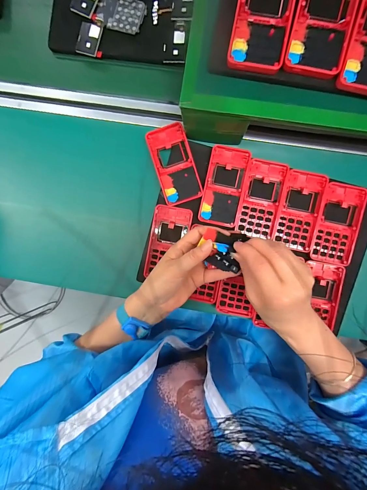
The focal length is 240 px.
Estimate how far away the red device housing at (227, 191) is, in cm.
38.3
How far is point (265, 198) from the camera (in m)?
0.372
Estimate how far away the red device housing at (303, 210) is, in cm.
37.7
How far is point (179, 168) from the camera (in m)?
0.380
